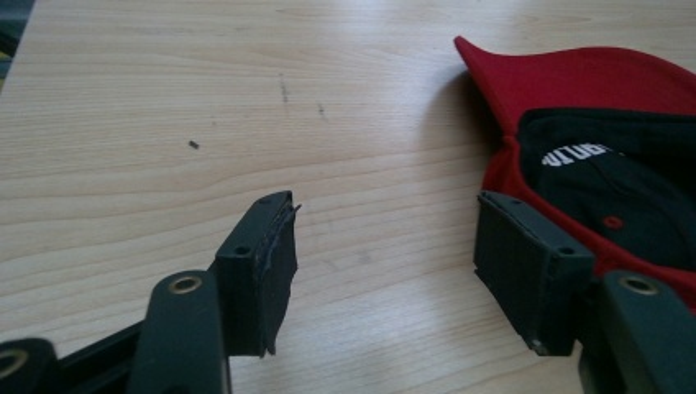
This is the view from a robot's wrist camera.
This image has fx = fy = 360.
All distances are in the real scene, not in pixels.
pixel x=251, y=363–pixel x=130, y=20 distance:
9.7 inches
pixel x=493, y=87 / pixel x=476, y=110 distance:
1.3 inches
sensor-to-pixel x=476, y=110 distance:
9.8 inches
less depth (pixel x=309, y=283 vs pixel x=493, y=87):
pixel x=309, y=283
